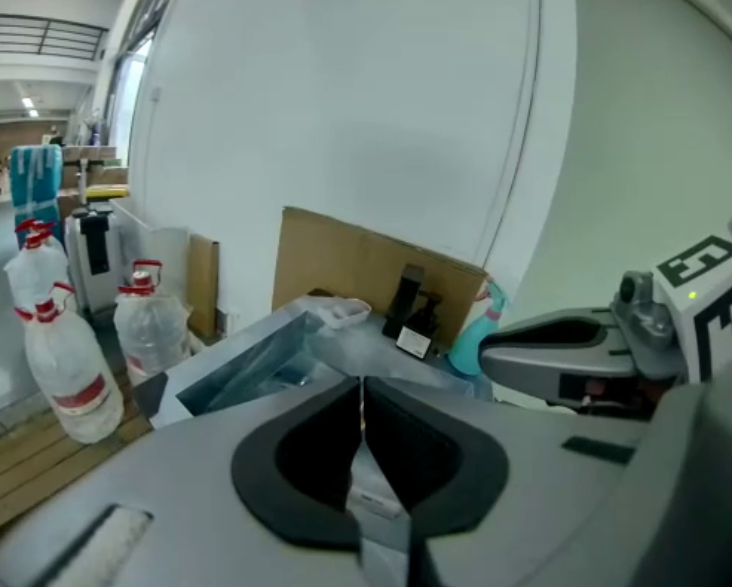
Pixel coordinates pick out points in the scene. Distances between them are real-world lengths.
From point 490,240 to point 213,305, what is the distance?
1.13 metres

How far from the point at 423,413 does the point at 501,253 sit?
519 mm

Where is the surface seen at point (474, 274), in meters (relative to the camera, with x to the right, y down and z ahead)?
(0.252, -0.041, 0.495)

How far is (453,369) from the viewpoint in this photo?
0.47 meters

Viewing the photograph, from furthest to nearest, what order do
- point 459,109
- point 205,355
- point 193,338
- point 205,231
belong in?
point 193,338, point 205,231, point 459,109, point 205,355

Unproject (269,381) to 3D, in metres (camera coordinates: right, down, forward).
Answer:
(-0.211, 0.198, 0.463)

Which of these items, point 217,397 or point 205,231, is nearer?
point 217,397

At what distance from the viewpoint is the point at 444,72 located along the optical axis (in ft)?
1.25

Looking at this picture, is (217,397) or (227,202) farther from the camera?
(227,202)

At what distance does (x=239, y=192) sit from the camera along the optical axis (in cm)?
70.7

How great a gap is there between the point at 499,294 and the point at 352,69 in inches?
27.29

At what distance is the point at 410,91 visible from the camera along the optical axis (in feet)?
1.40

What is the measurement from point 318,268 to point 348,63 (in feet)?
2.02

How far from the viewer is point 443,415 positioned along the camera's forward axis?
0.242ft

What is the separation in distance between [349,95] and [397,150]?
0.721 ft

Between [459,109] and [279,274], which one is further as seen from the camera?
[279,274]

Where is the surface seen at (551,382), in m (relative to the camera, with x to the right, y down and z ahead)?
(0.110, 0.055, 0.110)

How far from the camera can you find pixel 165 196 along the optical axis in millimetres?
920

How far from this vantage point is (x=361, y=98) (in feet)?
1.54

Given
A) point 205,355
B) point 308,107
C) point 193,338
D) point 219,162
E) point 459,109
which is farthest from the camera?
point 193,338

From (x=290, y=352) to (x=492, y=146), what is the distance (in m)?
0.69

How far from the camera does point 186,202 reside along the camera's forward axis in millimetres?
853

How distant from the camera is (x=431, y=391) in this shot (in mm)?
95
